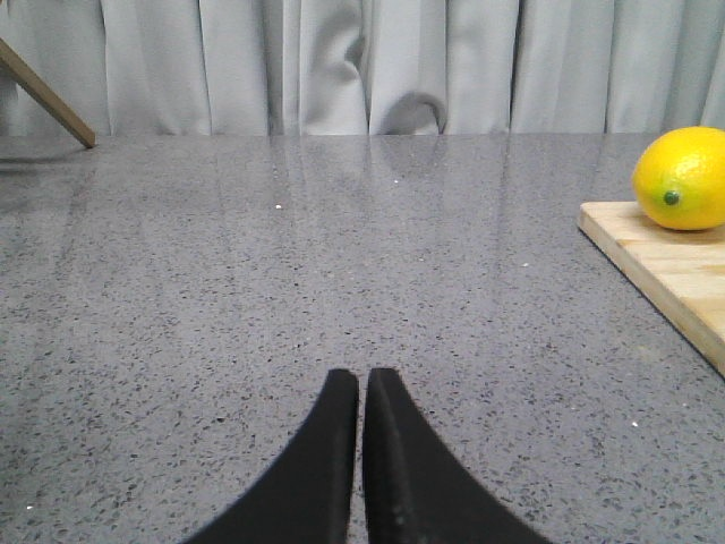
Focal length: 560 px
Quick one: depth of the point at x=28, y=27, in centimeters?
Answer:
Close to 66.6 cm.
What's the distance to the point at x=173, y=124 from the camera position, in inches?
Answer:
Depth: 28.2 in.
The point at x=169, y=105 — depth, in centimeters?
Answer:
Somewhere near 70.7 cm.
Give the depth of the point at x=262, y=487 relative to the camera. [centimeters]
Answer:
It's roughly 7.2 cm from the lens.
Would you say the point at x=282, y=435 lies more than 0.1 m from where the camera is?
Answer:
yep
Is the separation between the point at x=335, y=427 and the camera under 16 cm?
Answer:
yep
